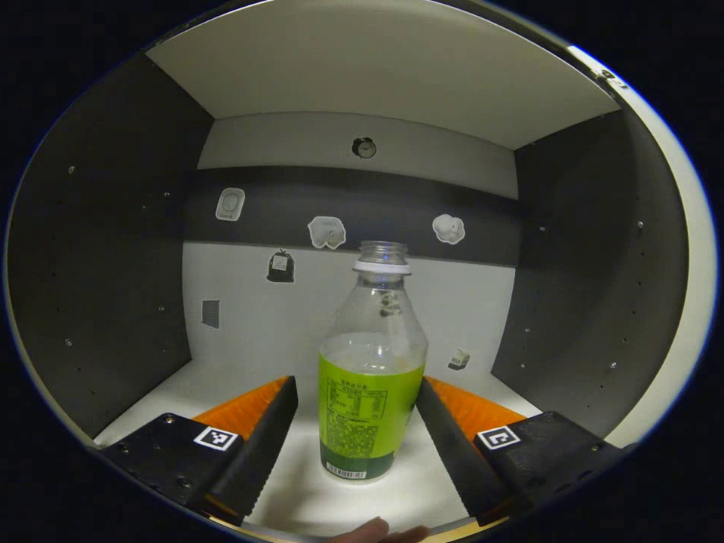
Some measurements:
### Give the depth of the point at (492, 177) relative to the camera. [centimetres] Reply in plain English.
Along the camera's viewing axis, the point at (492, 177) is 30.5 cm out.

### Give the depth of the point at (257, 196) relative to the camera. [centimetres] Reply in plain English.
Along the camera's viewing axis, the point at (257, 196) is 26.4 cm out.

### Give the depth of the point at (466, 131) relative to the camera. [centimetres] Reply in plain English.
Along the camera's viewing axis, the point at (466, 131) is 28.9 cm out.

